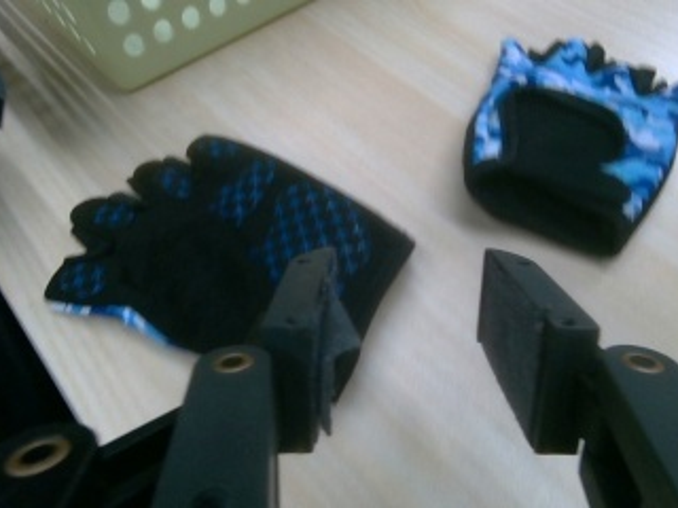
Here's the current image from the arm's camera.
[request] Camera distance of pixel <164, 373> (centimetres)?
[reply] Estimated at 16 cm.
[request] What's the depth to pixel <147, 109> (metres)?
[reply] It's roughly 0.22 m from the lens.
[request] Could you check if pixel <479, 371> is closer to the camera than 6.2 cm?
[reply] Nope.
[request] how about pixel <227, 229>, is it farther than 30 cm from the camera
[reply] Nope.
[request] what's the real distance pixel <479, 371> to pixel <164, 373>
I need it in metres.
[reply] Estimated: 0.11 m.
